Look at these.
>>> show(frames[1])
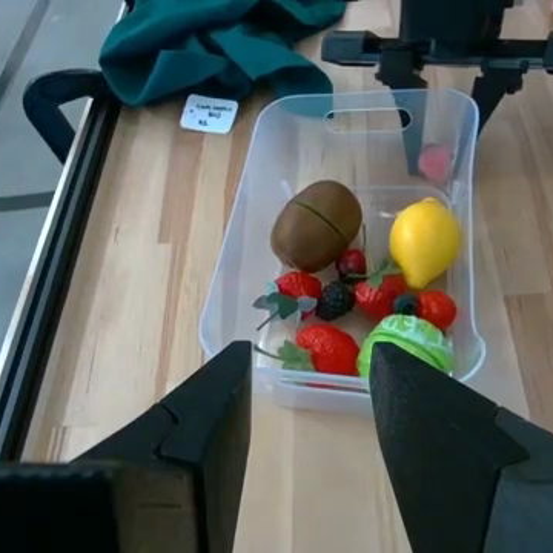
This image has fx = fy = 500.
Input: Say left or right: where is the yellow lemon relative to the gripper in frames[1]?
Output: right
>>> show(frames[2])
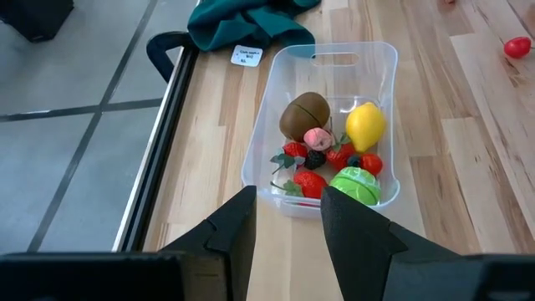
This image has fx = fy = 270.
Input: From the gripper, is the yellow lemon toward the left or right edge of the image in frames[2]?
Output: right
